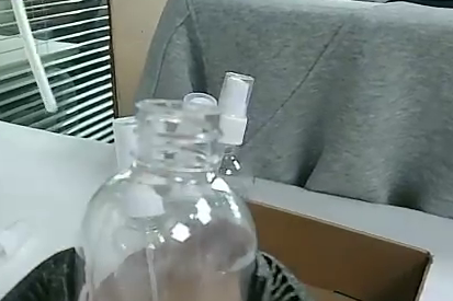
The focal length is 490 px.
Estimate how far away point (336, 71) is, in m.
0.408
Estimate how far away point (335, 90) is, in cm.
41.8
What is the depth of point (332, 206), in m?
0.450
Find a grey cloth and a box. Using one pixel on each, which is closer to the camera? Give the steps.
Grey cloth: pixel (382, 100), depth ~ 40.1 cm
Box: pixel (364, 278), depth ~ 31.9 cm
Compare the depths: 31.9 < 40.1
Answer: box
